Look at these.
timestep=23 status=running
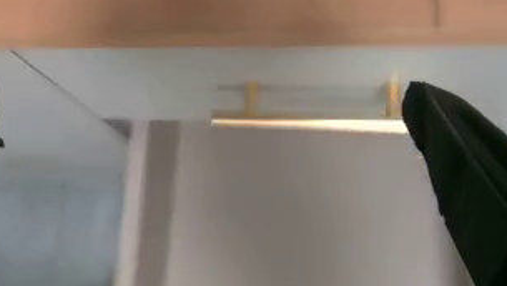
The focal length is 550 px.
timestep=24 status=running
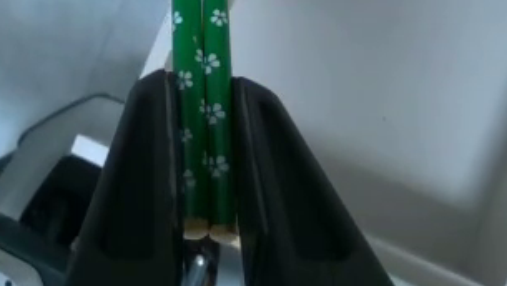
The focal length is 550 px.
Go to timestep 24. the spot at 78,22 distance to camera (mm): 1067
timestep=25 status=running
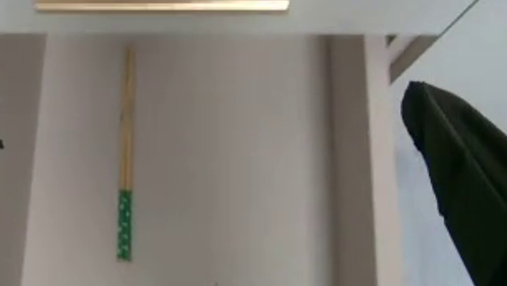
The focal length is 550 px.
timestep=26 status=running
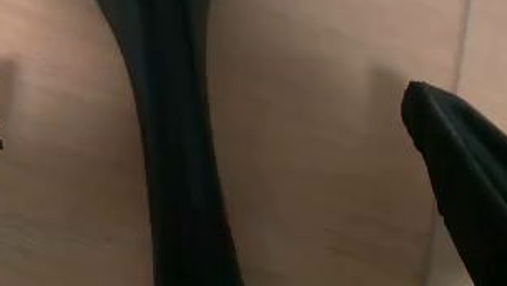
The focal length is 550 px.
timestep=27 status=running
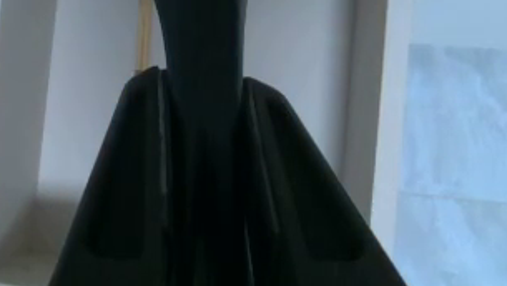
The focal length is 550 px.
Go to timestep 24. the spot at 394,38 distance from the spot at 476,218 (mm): 199
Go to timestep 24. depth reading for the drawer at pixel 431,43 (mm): 603
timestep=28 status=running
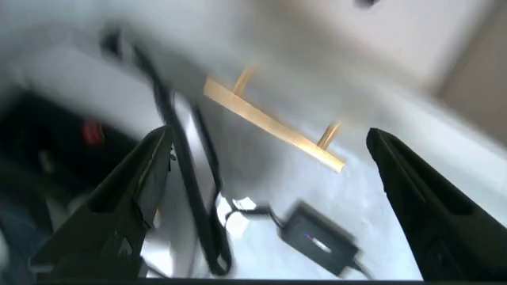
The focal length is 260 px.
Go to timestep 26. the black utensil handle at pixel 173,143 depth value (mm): 127
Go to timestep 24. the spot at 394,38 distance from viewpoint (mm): 608
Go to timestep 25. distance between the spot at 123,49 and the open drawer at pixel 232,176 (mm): 184
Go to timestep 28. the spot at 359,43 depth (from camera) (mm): 307
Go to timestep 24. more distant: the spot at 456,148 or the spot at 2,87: spot at 2,87
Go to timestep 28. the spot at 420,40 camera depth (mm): 309
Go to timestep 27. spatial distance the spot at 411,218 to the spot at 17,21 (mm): 729
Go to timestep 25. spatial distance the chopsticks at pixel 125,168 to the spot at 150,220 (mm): 59
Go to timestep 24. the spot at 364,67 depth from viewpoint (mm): 612
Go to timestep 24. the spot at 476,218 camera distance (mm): 590
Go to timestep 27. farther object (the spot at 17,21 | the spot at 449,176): spot at 449,176
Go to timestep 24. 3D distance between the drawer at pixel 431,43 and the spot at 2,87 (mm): 868
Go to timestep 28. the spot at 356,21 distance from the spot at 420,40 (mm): 81
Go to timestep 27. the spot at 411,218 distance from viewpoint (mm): 972
